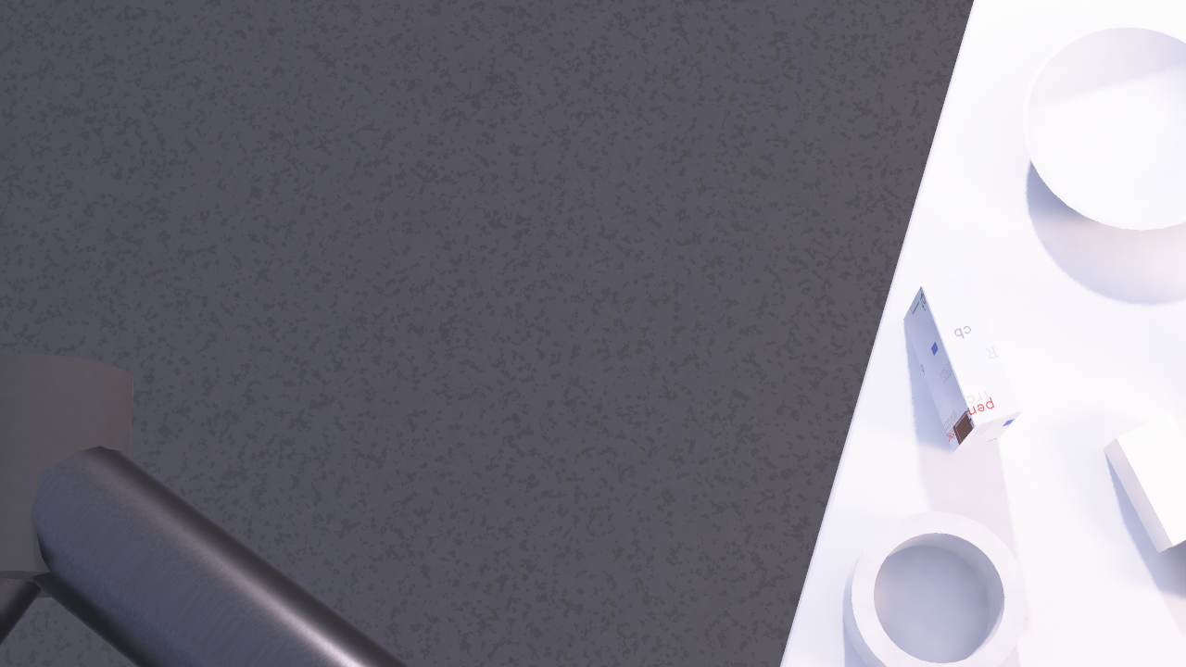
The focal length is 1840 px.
Which of these is closer to the viewer: the surface at (577,44) or the surface at (1108,32)? Answer in a sentence.
Of the surface at (577,44) and the surface at (1108,32), the one in front from the camera's view is the surface at (1108,32).
Of the surface at (90,69) and the block @ (1154,478), which is a longer way from the camera? Answer in a sentence.
Measured from the camera, the farther of the surface at (90,69) and the block @ (1154,478) is the surface at (90,69).
The block @ (1154,478) and the surface at (994,634): distance? Answer in a sentence.
The distance of the block @ (1154,478) from the surface at (994,634) is about 14.0 centimeters.
what is distance of the surface at (917,339) to the camera
Answer in a sentence.
The surface at (917,339) sits 114.5 centimeters from the camera.
If you stretched a string from the surface at (959,406) straight to the surface at (162,146), how long would it be? Answer in a sentence.
The distance of the surface at (959,406) from the surface at (162,146) is about 137.7 centimeters.
If you measured straight from the surface at (917,339) to the surface at (90,69) with a ruler, what would you get? Answer in a sentence.
The surface at (917,339) and the surface at (90,69) sit about 141.4 centimeters from each other.
Could you figure out which of the surface at (162,146) and the surface at (959,406) is farther away? Answer in a sentence.
From the camera's viewpoint, the farther of the surface at (162,146) and the surface at (959,406) is the surface at (162,146).
